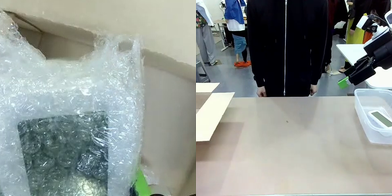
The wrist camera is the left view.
Let me know the depth of the clock at (63, 168). Report lengths in meters. Number only.
0.107
What's the range from the camera to the spot at (88, 34) (meters)? Number only.
0.152
How far off is the clock at (63, 168) from the spot at (4, 163) (meters)? Number only.
0.027
